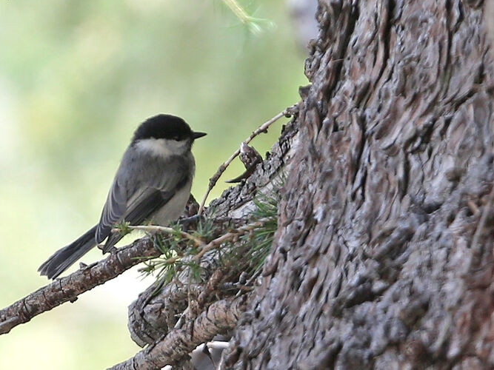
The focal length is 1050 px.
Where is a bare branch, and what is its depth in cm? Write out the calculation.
Pixel: (238, 152)
Edges: (197, 214), (295, 104)
Size in the image = √((295 − 197)² + (214 − 104)²) = 147 px
Real size ≈ 6.8 cm
Depth = focal length × real size / size in the image = 1050 × 6.8 / 147 = 48.6 cm
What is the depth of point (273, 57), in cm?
72.9
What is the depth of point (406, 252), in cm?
35.3
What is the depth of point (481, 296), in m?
0.338
